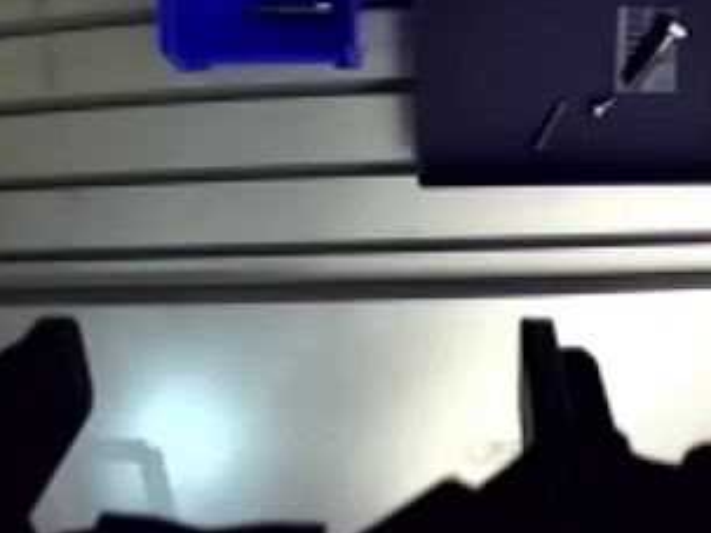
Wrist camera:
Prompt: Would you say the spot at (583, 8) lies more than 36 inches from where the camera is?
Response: No

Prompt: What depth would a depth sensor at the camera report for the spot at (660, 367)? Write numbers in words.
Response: Twenty-two inches

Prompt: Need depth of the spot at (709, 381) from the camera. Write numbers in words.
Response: Twenty-two inches

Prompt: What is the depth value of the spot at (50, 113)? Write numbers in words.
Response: Twenty-one inches

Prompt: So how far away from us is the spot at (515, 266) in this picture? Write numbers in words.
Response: Twenty-two inches

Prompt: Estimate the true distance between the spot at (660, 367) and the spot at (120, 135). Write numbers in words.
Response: Fifteen inches

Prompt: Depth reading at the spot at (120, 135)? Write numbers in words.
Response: Twenty-one inches

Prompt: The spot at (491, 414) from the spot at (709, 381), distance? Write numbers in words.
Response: Six inches

